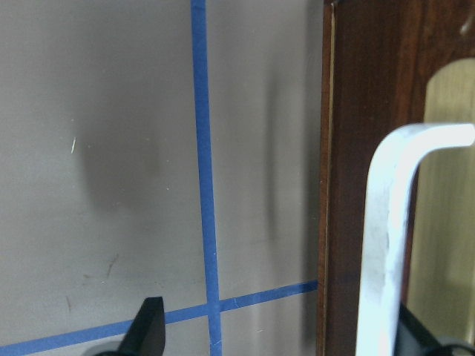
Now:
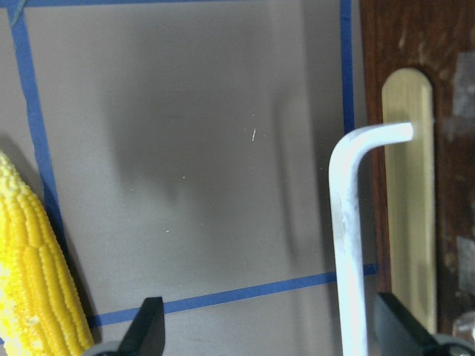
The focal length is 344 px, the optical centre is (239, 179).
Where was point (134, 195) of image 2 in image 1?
out of view
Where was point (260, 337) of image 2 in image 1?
out of view
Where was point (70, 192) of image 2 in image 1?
out of view
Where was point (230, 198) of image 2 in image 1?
[44, 224]
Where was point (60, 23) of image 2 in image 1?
out of view
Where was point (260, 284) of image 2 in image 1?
[90, 328]
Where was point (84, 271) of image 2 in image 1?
out of view
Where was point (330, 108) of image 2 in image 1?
[183, 115]
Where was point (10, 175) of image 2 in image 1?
out of view
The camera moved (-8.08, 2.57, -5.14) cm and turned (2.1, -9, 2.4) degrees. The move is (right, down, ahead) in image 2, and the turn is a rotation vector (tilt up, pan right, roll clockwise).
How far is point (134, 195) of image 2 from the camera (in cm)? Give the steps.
Same point in image 1: out of view, so can't triangulate
Depth ~ 27.4 cm
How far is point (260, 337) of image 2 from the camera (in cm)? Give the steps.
Same point in image 1: out of view, so can't triangulate
Depth ~ 31.2 cm
